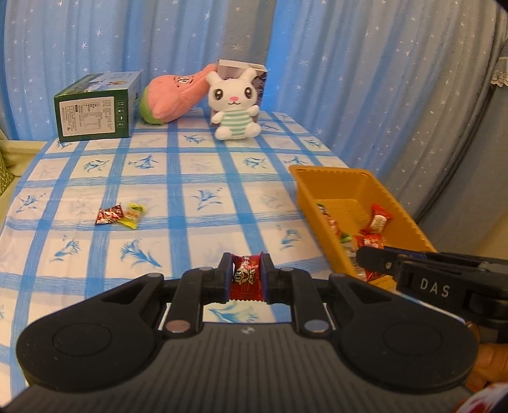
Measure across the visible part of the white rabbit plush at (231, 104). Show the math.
True size ≈ 11.7 cm
Opposite edges: (209, 106), (255, 102)
Size in the image = √((255 - 209)² + (106 - 102)²) = 46 px
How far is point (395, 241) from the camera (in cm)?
40.0
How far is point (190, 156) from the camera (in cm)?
51.3
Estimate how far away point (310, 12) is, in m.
0.640
